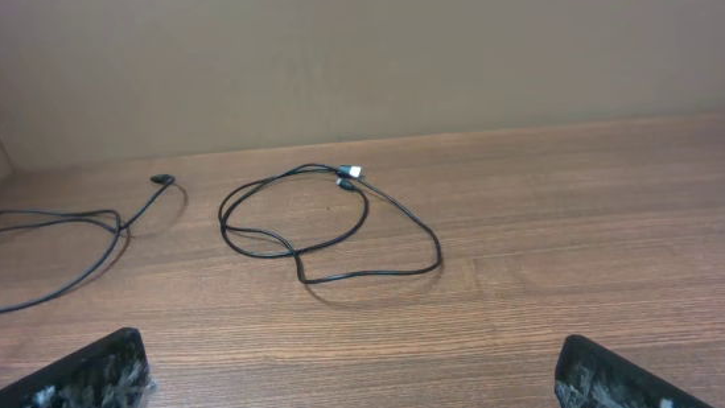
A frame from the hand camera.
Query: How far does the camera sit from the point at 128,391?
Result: 3.5in.
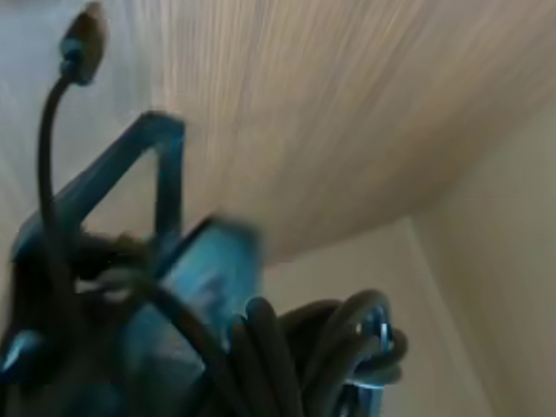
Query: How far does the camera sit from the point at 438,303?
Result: 38.4in.
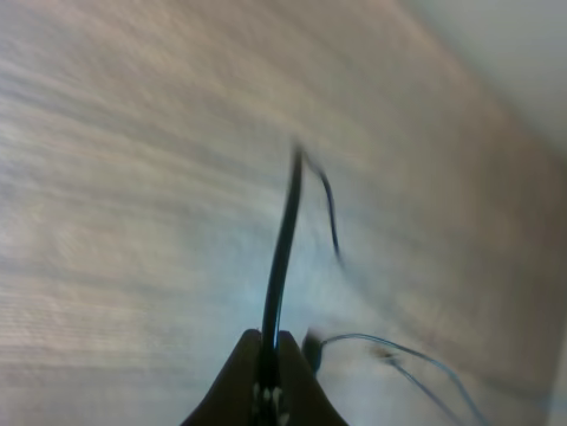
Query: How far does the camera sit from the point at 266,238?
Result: 12.8in.
